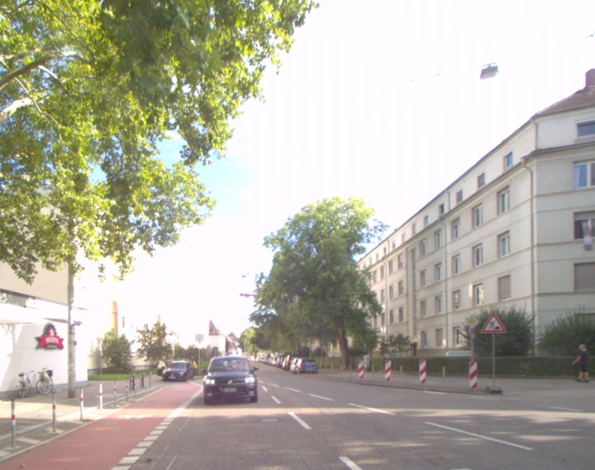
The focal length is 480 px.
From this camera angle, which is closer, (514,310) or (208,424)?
(208,424)

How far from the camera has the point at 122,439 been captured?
365 inches

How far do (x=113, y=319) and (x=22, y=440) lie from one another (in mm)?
36928

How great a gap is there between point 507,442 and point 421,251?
4423 centimetres

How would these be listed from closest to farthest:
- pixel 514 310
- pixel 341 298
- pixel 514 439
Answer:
1. pixel 514 439
2. pixel 514 310
3. pixel 341 298

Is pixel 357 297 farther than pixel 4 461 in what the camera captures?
Yes

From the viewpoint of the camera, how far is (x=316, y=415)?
12.6 m

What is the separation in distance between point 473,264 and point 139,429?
114 ft

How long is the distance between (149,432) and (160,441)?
1458 mm

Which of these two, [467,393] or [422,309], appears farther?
[422,309]

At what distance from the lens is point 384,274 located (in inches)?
2577

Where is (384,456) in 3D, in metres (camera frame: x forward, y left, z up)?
(7.44, -1.41, -3.53)

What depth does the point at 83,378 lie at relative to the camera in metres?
24.0

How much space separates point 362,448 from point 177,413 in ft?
24.6

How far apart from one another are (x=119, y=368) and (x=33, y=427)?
1194 inches

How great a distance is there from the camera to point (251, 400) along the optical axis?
1621 centimetres

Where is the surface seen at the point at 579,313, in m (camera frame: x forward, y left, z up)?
(30.91, -16.26, -4.94)

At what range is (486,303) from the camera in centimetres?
3793

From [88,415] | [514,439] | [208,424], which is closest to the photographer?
[514,439]

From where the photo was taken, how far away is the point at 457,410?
13.3 m

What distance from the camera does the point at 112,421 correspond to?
12.1 m

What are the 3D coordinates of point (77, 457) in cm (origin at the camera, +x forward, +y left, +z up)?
(744, 393, -387)

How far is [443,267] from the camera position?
46.3 meters
